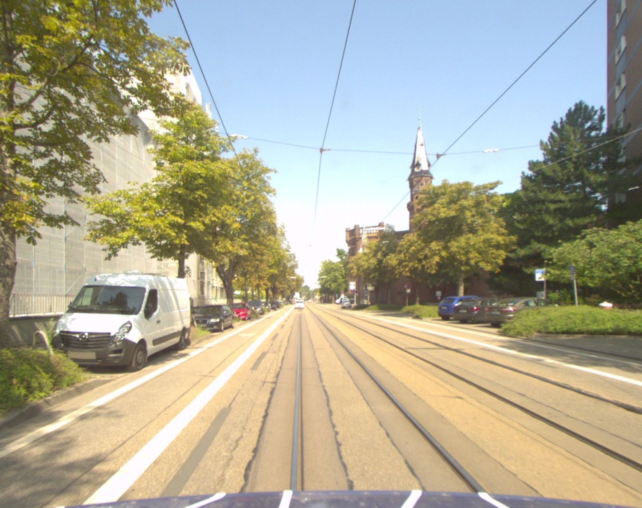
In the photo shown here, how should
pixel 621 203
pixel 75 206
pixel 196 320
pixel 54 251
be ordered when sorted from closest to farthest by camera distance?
pixel 75 206, pixel 196 320, pixel 54 251, pixel 621 203

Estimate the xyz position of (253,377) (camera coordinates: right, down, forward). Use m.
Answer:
(-1.50, 2.70, 7.95)

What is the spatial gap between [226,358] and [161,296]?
8.47ft

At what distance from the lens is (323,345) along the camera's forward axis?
14717 mm

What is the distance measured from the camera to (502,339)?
16.5 m

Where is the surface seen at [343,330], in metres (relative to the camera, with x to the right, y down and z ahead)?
(1.20, 4.47, 21.87)

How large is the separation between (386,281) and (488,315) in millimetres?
33351

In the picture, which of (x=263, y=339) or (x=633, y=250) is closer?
(x=263, y=339)

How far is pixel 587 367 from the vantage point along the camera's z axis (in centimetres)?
1031

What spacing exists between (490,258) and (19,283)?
1241 inches

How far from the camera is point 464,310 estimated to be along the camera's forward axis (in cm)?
2226

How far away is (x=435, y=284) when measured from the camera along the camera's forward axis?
5128 centimetres

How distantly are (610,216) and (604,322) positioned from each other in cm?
1571

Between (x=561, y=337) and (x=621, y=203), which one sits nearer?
(x=561, y=337)

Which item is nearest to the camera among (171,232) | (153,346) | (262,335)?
(153,346)

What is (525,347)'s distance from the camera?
14665 millimetres

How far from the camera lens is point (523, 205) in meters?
31.5

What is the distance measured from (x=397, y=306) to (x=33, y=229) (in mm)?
49809

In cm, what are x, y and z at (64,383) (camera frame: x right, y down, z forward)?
(-465, 232, 625)

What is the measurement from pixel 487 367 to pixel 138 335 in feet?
29.0

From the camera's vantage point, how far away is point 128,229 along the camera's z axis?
562 inches

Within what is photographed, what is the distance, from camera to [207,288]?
173 ft

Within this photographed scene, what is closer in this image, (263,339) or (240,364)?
(240,364)
